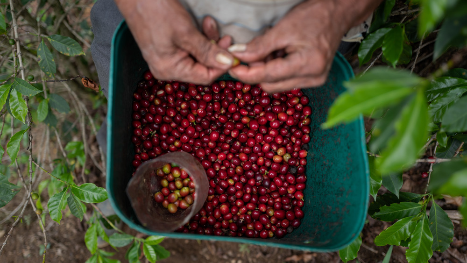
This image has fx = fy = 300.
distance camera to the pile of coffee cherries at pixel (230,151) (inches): 19.4
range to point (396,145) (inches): 8.0
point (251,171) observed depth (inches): 18.8
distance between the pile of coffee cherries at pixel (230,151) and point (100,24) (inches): 10.5
